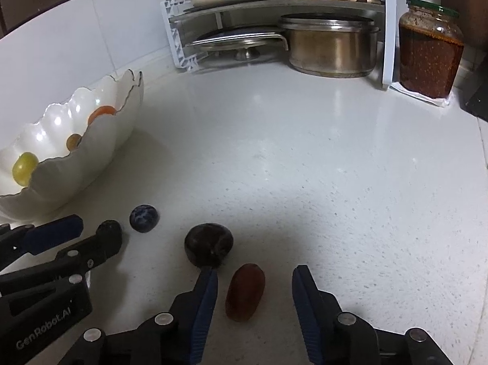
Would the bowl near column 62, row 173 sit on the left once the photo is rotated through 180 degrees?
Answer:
no
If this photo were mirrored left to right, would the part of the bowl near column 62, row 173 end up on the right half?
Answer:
yes
